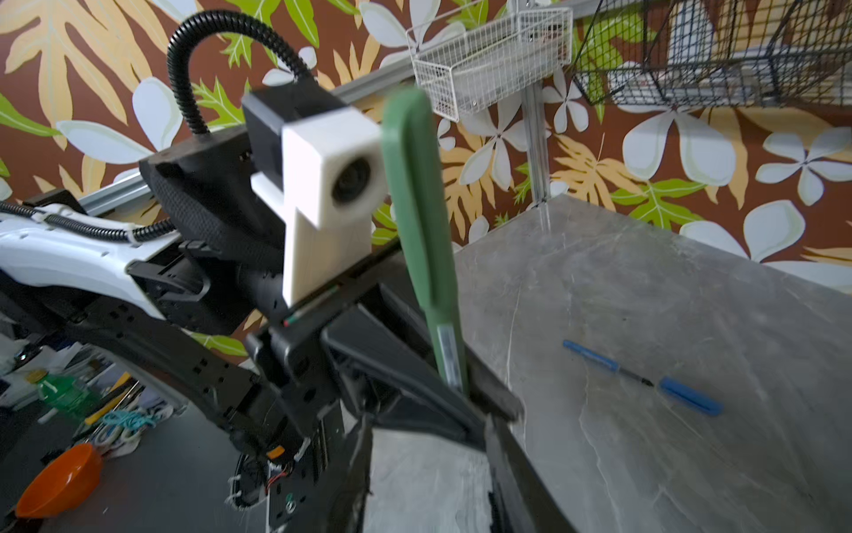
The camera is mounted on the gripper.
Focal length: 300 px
1. Gripper pointing at the green pen at (417, 207) with under 4 centimeters of offset from its axis?
a. Yes
b. No
b. No
2. Fingertips: closer than 70 centimeters to the blue pen at (598, 359)?
a. Yes
b. No
a. Yes
3. Relative to my fingertips, how far to the side is the blue cap at (691, 402)?
a. 32.4 centimeters left
b. 32.4 centimeters right
b. 32.4 centimeters right
4. How far ahead along the tool axis is the green pen at (417, 207) from the TCP?
1.0 centimeters
